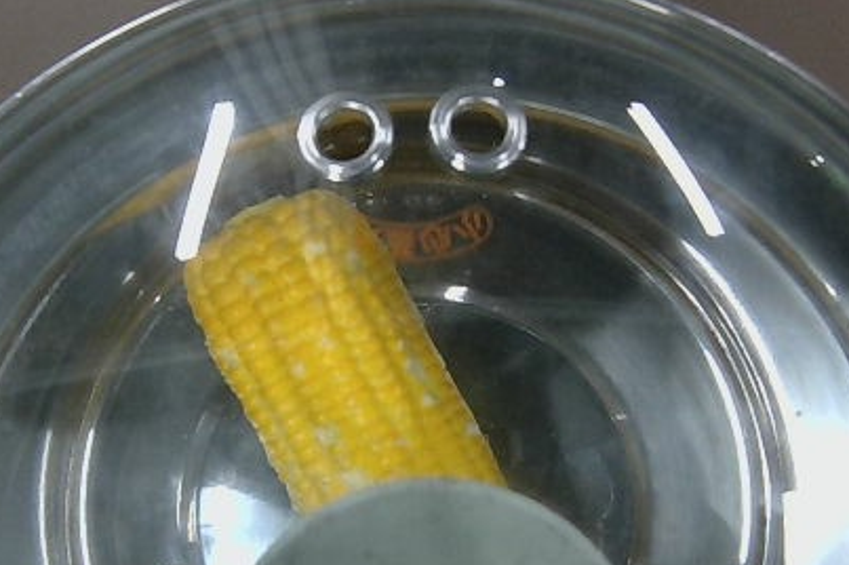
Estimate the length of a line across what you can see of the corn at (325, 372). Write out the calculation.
Actual span ~ 4.7 cm
Edge pixels: (248, 412), (422, 323)
Span in pixels = sqrt((422 - 248)**2 + (412 - 323)**2) = 195 px
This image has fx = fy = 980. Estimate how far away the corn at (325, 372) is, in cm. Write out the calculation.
Distance from the camera = focal length * actual span / span in pixels = 980 * 4.7 / 195 = 23.6 cm
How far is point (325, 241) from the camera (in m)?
0.225
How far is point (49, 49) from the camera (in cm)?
31.8
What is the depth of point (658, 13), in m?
0.194
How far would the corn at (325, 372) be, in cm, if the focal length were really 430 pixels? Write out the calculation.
Distance from the camera = focal length * actual span / span in pixels = 430 * 4.7 / 195 = 10.4 cm
